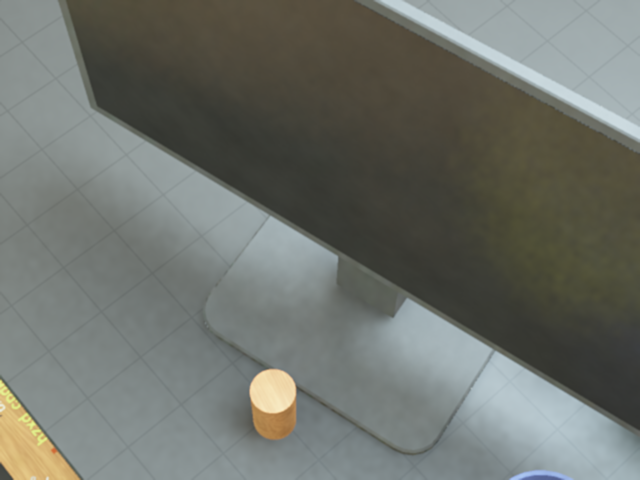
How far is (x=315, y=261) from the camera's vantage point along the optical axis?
96.4 cm

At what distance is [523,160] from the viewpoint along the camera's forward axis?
62.7cm

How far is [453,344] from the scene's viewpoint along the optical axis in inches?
36.76

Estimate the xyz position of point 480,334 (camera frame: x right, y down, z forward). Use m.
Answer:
(0.116, 0.068, 0.842)

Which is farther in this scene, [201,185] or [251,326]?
[201,185]

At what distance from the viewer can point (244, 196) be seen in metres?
0.896

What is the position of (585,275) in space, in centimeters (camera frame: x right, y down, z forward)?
(15.7, 2.1, 68.6)

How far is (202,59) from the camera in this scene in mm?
753

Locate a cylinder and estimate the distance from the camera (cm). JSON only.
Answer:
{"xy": [273, 404], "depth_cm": 84.9}

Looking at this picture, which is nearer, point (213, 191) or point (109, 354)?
point (109, 354)

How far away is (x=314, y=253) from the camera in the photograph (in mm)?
967

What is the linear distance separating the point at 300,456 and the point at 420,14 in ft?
1.405

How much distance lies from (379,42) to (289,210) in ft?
0.876

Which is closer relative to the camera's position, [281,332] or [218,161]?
[218,161]

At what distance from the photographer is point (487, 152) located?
25.26 inches

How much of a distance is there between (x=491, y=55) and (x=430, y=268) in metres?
0.252

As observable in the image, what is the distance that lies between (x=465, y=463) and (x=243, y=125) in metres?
0.319

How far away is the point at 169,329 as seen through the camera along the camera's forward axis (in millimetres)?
947
